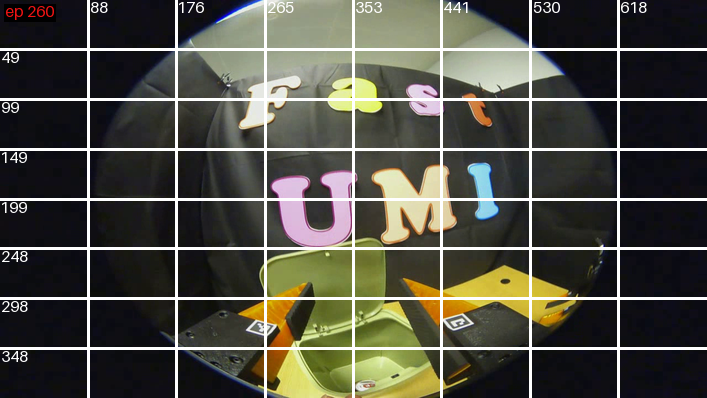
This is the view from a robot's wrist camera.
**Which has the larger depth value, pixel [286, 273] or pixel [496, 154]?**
Pixel [496, 154]

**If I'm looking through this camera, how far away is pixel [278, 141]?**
56.6 centimeters

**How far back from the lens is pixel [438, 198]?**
64.0 centimeters

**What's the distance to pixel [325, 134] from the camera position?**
59.0 centimeters

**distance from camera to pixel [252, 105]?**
54.8 centimeters

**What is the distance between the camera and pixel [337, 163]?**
59.2 centimeters

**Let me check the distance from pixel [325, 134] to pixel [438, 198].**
51.6 centimeters

